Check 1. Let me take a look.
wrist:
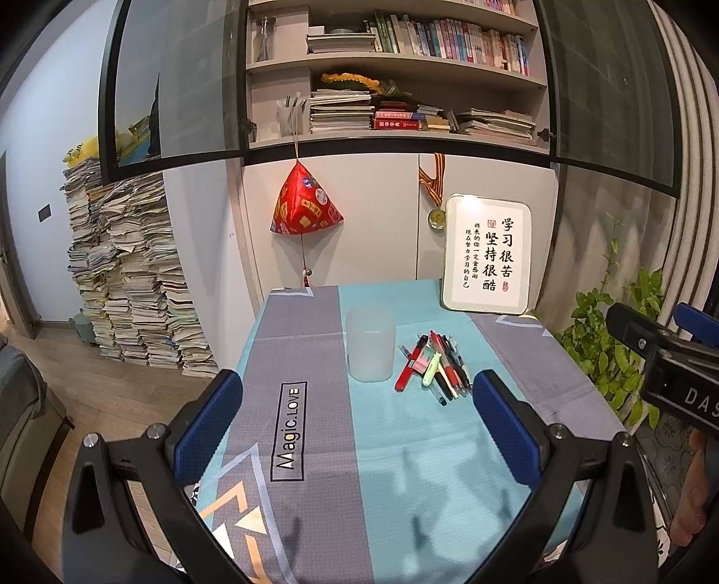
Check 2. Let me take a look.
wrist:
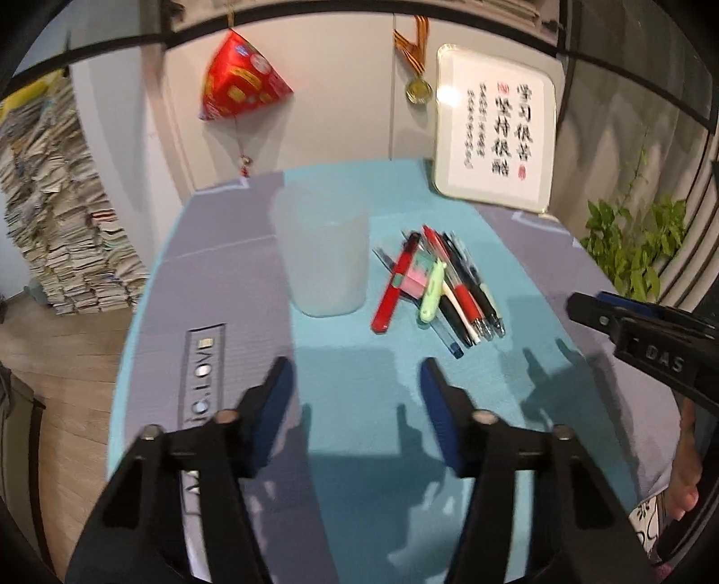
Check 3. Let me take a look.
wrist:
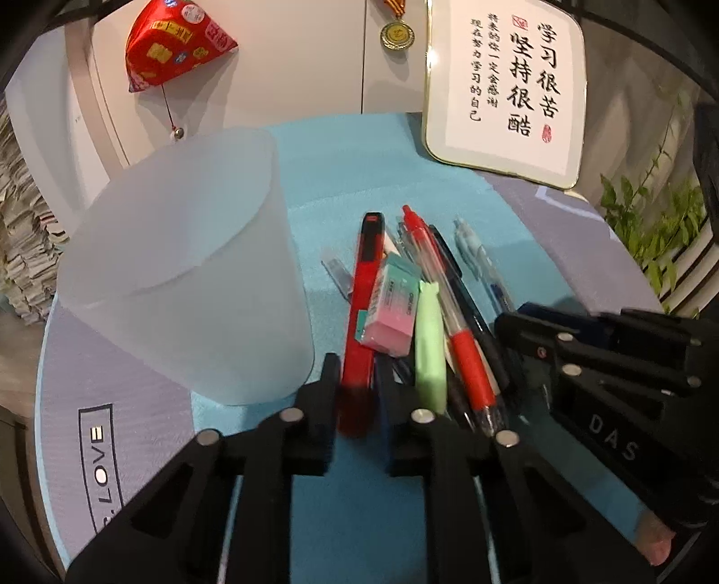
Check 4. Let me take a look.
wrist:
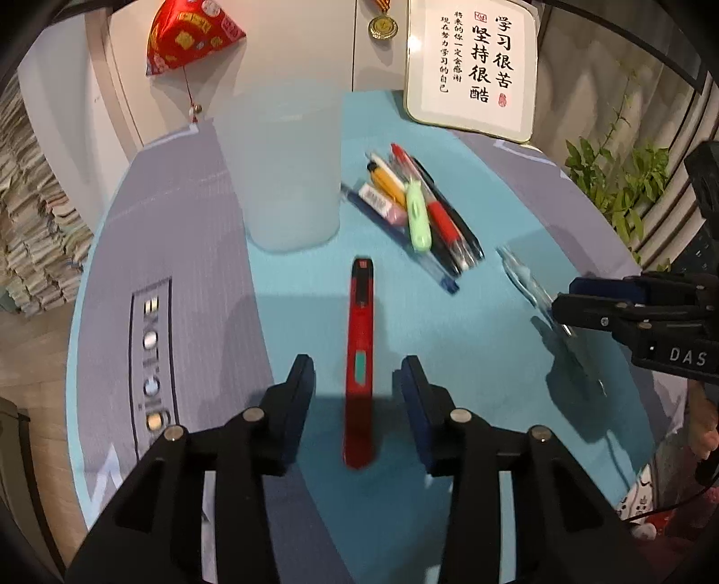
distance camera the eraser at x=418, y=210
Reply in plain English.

Measured from the camera, the eraser at x=418, y=210 is 18.0 centimetres away.

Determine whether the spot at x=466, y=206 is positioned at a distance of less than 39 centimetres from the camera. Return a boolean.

True

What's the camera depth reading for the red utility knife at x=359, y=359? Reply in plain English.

From the viewpoint of this photo, the red utility knife at x=359, y=359 is 13.9 centimetres away.

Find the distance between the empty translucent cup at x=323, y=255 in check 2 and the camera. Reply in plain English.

From the lens, the empty translucent cup at x=323, y=255 in check 2 is about 18.2 centimetres away.

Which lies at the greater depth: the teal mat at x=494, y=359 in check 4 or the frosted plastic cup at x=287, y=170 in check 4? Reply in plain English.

For the teal mat at x=494, y=359 in check 4 versus the frosted plastic cup at x=287, y=170 in check 4, the deeper object is the teal mat.

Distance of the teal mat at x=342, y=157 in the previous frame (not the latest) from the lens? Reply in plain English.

The z-distance from the camera to the teal mat at x=342, y=157 in the previous frame (not the latest) is 23.5 centimetres.

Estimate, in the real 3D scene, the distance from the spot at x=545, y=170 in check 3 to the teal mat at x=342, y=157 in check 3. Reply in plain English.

The estimated distance from the teal mat at x=342, y=157 in check 3 to the spot at x=545, y=170 in check 3 is 21.7 centimetres.

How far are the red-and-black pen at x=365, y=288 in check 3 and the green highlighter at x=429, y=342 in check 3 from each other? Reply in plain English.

Measured point to point, the red-and-black pen at x=365, y=288 in check 3 and the green highlighter at x=429, y=342 in check 3 are 4.2 centimetres apart.

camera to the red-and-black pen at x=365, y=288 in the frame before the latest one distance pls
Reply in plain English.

Looking through the camera, the red-and-black pen at x=365, y=288 in the frame before the latest one is about 13.8 centimetres away.

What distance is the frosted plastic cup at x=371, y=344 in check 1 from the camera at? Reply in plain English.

Looking through the camera, the frosted plastic cup at x=371, y=344 in check 1 is about 35.9 centimetres away.

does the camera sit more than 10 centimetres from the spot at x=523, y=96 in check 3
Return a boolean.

True

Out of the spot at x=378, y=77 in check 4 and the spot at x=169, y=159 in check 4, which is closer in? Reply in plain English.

The spot at x=378, y=77 in check 4 and the spot at x=169, y=159 in check 4 differ in depth, and the closer of them is the spot at x=169, y=159 in check 4.

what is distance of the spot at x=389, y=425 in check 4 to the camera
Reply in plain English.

The z-distance from the camera to the spot at x=389, y=425 in check 4 is 12.8 centimetres.

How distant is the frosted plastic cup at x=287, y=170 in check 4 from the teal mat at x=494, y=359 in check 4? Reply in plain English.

The actual distance between the teal mat at x=494, y=359 in check 4 and the frosted plastic cup at x=287, y=170 in check 4 is close to 15.8 centimetres.

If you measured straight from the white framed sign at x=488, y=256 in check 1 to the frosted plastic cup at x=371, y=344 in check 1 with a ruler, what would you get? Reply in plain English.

Measured in 3D, the distance from the white framed sign at x=488, y=256 in check 1 to the frosted plastic cup at x=371, y=344 in check 1 is 33.5 centimetres.

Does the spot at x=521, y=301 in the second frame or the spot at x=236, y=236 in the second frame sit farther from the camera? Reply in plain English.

For the spot at x=521, y=301 in the second frame versus the spot at x=236, y=236 in the second frame, the deeper object is the spot at x=236, y=236 in the second frame.

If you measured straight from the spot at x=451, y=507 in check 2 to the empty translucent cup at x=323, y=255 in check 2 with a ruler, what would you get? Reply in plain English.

The real-world distance between the spot at x=451, y=507 in check 2 and the empty translucent cup at x=323, y=255 in check 2 is approximately 19.1 centimetres.

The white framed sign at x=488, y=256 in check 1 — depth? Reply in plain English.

The depth at the white framed sign at x=488, y=256 in check 1 is 52.9 centimetres.

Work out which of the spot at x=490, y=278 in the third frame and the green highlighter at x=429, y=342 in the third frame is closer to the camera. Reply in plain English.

Measured from the camera, the closer of the spot at x=490, y=278 in the third frame and the green highlighter at x=429, y=342 in the third frame is the green highlighter at x=429, y=342 in the third frame.

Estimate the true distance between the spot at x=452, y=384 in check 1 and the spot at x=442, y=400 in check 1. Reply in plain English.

The distance from the spot at x=452, y=384 in check 1 to the spot at x=442, y=400 in check 1 is 3.1 centimetres.

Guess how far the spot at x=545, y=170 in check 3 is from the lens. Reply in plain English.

The range from the camera to the spot at x=545, y=170 in check 3 is 22.7 centimetres.

